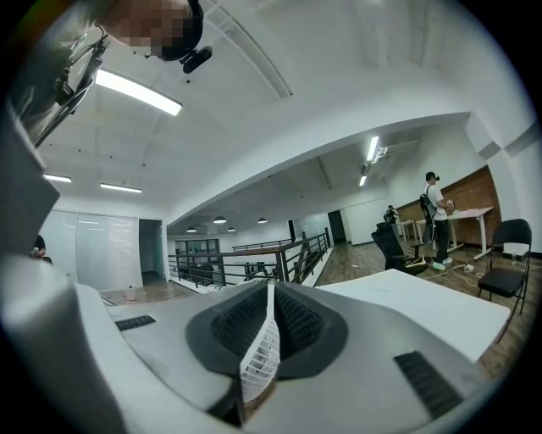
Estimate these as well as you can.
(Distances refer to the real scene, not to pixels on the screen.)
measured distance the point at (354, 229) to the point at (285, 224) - 2.98 metres
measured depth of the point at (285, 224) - 5.23 metres
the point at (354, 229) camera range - 4.84 metres
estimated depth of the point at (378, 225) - 1.55 metres
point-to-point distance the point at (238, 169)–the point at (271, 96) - 1.46 metres
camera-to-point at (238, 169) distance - 2.15 metres
